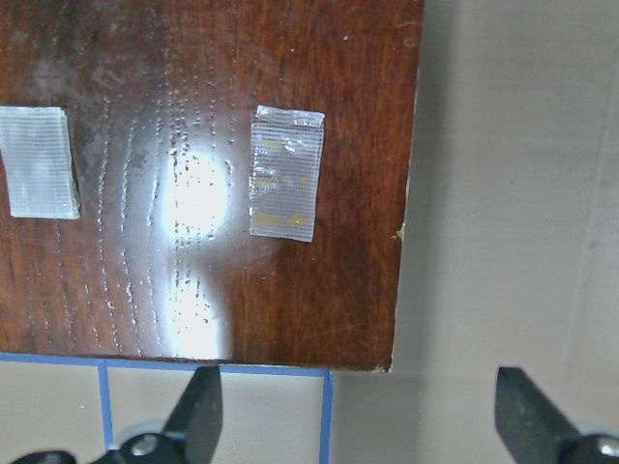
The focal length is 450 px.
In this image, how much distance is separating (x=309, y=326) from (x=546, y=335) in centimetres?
33.1

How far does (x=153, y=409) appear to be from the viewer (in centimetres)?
48.6

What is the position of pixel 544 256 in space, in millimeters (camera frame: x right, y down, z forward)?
(216, 25, 432)

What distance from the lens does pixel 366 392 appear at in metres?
0.474

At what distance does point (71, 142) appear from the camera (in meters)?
0.208

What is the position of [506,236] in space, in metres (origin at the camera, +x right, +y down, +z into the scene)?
(0.178, 0.005, 0.427)

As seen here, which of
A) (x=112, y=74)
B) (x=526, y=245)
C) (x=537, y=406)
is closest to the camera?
(x=537, y=406)

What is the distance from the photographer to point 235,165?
209 millimetres

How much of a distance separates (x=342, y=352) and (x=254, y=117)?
0.123 metres

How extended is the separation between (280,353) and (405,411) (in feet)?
0.984

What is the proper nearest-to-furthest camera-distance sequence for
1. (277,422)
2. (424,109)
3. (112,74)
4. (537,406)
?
(537,406) < (112,74) < (424,109) < (277,422)

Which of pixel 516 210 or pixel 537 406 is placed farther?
pixel 516 210

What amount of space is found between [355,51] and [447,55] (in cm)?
22.5

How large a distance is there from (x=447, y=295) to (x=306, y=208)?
0.276 m

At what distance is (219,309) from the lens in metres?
0.227

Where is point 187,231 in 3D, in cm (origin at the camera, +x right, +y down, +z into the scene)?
(-6.3, 0.0, 21.8)

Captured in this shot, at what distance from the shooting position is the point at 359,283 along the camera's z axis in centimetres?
22.2

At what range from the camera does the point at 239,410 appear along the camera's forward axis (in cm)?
47.9

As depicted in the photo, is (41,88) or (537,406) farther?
(41,88)

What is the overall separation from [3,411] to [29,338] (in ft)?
1.150

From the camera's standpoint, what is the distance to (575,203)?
41.8 centimetres

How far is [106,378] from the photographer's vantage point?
477 mm

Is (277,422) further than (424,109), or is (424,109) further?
(277,422)
